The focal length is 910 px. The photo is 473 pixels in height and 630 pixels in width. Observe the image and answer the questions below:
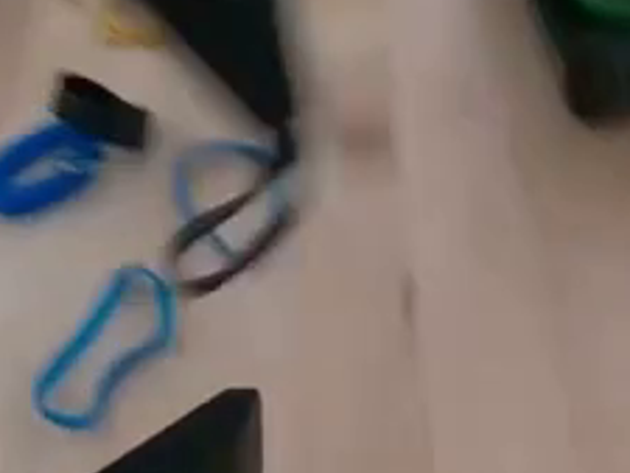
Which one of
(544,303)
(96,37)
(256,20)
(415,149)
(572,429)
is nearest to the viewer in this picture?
(256,20)

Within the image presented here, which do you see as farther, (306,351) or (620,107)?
(620,107)

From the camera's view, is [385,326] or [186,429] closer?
[186,429]

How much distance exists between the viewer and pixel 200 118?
0.438 metres

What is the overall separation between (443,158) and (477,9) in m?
0.103

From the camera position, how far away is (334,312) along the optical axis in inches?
13.92

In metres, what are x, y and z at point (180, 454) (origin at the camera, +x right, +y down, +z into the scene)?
(-0.012, 0.020, 0.085)

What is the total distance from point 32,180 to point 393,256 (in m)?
0.173

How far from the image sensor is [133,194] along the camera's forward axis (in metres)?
0.411

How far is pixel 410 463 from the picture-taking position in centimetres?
30.8

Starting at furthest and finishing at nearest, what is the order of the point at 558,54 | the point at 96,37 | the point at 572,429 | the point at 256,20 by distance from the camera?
the point at 96,37
the point at 558,54
the point at 572,429
the point at 256,20

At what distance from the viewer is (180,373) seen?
34.7 centimetres

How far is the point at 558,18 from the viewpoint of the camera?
44.1 centimetres

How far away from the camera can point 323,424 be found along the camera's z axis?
0.324 meters

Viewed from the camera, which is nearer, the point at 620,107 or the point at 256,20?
the point at 256,20

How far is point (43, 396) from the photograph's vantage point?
350 mm

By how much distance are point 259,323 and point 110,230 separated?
0.087 metres

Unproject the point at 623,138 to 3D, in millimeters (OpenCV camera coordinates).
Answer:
(134, -43, 388)

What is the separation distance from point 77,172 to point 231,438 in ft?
1.128

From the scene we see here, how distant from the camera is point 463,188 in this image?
0.384m

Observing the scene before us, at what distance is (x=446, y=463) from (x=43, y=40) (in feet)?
1.056

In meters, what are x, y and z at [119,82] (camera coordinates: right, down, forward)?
(-0.096, -0.076, 0.464)

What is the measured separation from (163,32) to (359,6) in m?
0.300
